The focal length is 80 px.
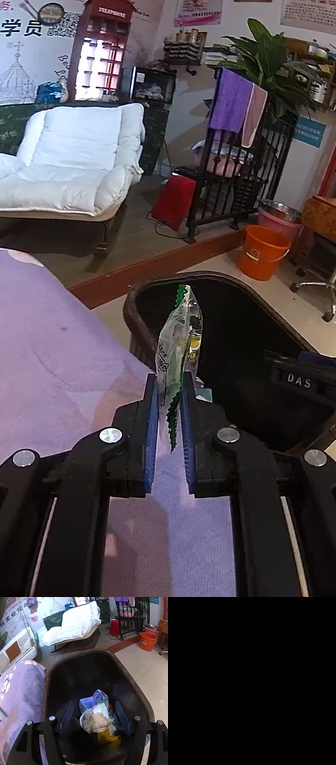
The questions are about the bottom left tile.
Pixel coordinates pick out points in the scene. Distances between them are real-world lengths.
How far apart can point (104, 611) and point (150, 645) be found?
1.786 metres

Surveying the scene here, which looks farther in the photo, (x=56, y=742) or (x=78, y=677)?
(x=78, y=677)

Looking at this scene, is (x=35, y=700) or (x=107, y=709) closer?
(x=35, y=700)

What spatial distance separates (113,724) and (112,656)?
235mm

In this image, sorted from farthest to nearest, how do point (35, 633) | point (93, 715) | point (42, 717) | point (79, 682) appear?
1. point (35, 633)
2. point (79, 682)
3. point (93, 715)
4. point (42, 717)

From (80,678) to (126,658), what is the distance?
977 mm

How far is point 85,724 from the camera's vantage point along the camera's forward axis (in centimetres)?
30.7

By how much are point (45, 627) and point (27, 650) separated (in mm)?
1334

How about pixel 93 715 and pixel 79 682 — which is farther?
pixel 79 682

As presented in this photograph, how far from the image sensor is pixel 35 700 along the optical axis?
17.8cm

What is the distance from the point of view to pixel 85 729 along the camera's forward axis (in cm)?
29.2

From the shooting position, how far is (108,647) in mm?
1076

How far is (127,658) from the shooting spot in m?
1.034

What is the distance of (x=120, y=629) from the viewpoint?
979mm

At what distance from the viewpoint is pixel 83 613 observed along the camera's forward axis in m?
1.209

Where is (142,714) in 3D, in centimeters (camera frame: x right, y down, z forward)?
(10.3, 6.0, 11.4)

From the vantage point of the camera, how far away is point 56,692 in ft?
0.806

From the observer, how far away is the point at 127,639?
1124 millimetres

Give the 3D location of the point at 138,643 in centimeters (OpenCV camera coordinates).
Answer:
(101.5, -73.4, 121.5)

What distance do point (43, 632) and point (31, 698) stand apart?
8.272ft

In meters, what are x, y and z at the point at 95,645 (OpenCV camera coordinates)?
(0.163, -0.543, 1.180)

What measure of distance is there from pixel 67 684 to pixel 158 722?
0.306 meters

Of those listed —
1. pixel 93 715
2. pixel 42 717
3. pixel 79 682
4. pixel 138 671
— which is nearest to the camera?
pixel 42 717
